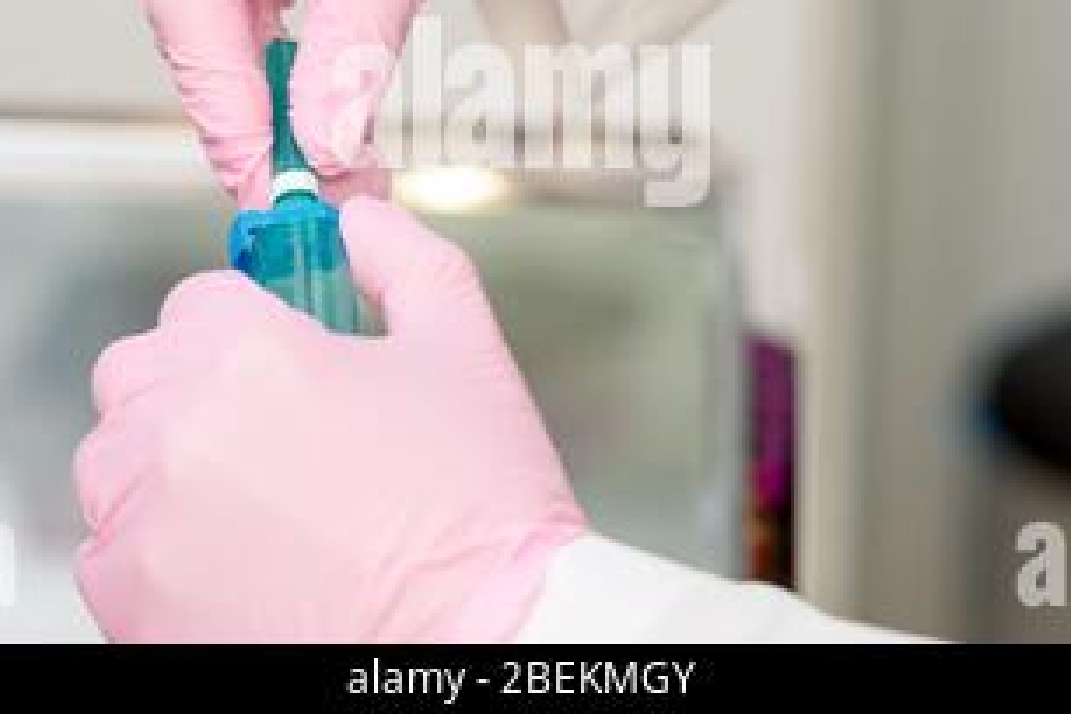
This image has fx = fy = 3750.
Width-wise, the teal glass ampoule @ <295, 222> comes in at 2.6 cm.
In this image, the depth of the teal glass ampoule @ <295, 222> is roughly 90.7 cm.
